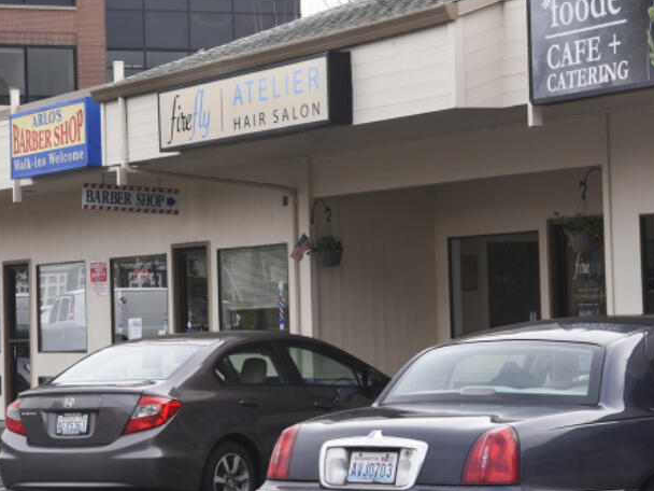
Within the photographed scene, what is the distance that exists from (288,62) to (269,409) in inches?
158

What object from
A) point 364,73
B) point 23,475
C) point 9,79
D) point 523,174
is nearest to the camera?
point 23,475

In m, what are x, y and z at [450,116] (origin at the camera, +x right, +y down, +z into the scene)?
(1.04, -1.09, 14.51)

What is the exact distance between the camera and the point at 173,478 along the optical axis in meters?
11.7

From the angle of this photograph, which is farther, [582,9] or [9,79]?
[9,79]

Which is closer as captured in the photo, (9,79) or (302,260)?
(302,260)

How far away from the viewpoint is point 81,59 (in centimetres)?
5351

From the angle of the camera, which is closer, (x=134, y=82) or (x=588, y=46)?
(x=588, y=46)

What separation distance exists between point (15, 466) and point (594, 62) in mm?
5201

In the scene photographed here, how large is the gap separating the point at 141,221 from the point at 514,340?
41.5ft

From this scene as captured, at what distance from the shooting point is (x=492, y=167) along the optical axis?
16.0 meters

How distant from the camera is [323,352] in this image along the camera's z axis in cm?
1333

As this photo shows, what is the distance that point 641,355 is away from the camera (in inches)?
344

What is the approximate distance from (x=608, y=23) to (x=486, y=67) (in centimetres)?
131

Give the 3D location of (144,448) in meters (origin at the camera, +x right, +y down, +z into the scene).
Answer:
(-1.24, 1.38, 11.67)

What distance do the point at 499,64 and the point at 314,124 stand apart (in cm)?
184

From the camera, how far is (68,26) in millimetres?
53516

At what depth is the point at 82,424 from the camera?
11932 mm

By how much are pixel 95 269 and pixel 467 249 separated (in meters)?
5.44

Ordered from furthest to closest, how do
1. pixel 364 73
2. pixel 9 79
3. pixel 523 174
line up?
1. pixel 9 79
2. pixel 523 174
3. pixel 364 73

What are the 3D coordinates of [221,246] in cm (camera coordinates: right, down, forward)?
(-123, 1, 1978)

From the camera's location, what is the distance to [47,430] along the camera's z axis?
12.1 m

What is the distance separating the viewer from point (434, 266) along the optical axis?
761 inches
